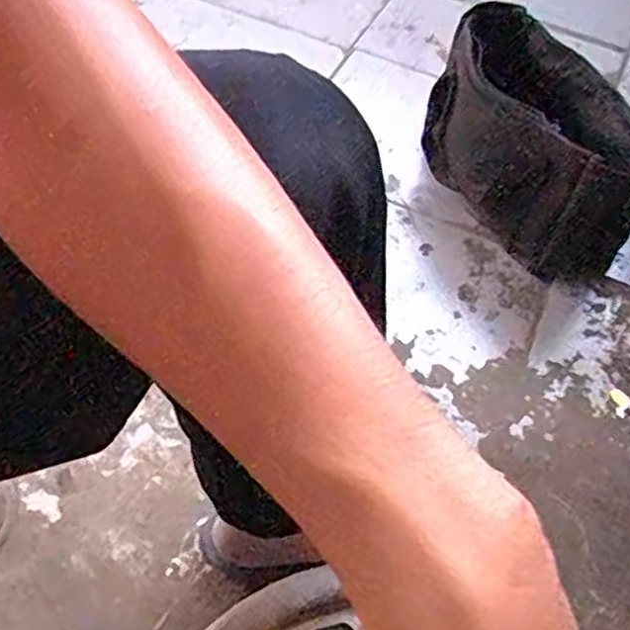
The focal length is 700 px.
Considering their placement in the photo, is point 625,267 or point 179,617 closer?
point 179,617

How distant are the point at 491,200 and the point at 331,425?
796mm

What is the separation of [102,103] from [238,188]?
0.041 metres

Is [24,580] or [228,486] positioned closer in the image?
[228,486]

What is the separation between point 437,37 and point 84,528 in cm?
87.8

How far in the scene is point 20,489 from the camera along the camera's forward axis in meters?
0.667

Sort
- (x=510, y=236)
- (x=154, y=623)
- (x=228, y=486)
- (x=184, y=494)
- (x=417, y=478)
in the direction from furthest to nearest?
(x=510, y=236) → (x=184, y=494) → (x=154, y=623) → (x=228, y=486) → (x=417, y=478)

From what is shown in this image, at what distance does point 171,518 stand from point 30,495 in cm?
13.3

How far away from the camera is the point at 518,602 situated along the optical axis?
165mm

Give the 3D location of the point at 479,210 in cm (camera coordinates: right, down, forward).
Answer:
(21.8, -13.9, 92.1)

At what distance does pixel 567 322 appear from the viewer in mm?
810

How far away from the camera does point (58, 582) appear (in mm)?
628

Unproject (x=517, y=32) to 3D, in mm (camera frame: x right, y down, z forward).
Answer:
(236, -329, 799)

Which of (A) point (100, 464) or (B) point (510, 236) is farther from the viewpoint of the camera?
(B) point (510, 236)

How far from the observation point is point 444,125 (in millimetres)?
890

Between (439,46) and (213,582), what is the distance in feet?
2.831

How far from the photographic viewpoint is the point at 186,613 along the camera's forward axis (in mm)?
611

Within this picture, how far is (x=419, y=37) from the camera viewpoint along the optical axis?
44.35 inches

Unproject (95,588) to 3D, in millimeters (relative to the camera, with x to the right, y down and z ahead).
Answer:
(-189, 237, 625)

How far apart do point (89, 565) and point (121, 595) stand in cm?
4.1

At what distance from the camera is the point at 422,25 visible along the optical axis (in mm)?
1125

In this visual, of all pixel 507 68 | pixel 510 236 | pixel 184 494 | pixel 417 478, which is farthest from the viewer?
pixel 510 236

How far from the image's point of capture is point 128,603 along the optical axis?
618mm
